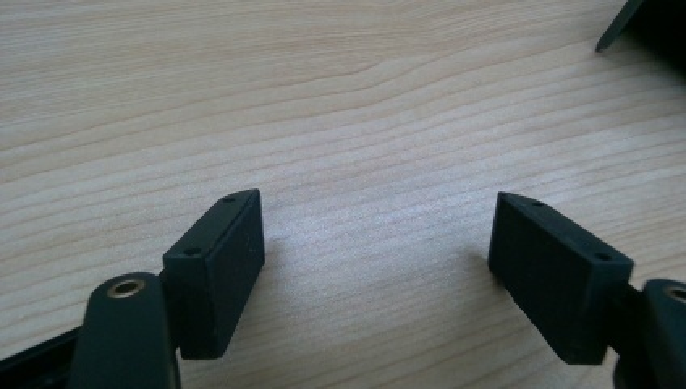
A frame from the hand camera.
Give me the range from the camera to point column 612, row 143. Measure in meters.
around 0.131m
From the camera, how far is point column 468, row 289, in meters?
around 0.105m
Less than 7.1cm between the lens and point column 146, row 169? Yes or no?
no
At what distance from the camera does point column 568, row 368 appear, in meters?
around 0.094m
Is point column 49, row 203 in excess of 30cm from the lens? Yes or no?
no
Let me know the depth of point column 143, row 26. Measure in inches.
around 6.3in
